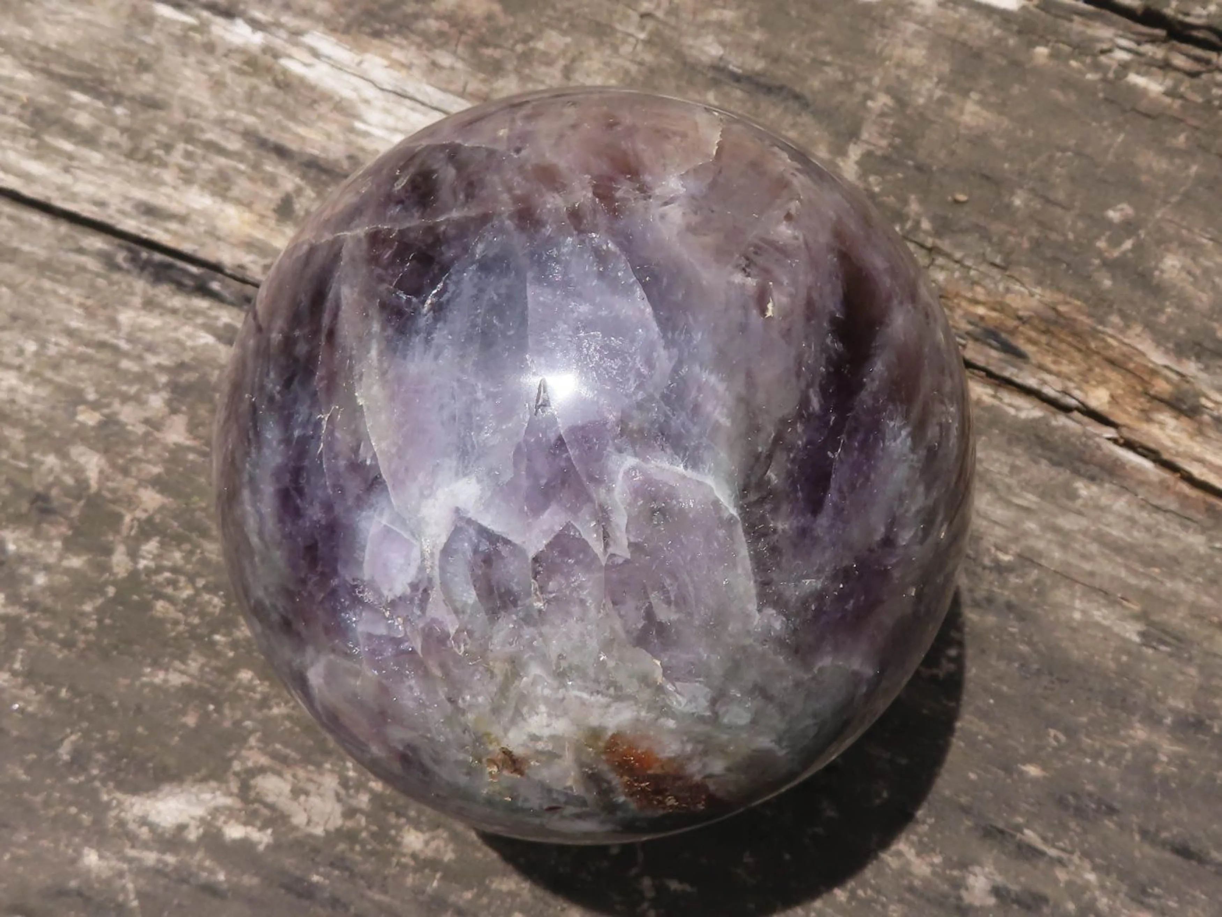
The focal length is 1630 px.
Input: please estimate depth for the amethyst sphere at <594, 468>
Output: About 0.132 m.
Input: Checking: how far is pixel <476, 520> from my camera right now?
Output: About 0.133 m.
Input: how far away is pixel <691, 302> from the camera in this shot
Output: About 0.136 m.
Input: What's the distance from my viewpoint to pixel <750, 671>?
Output: About 0.137 m.
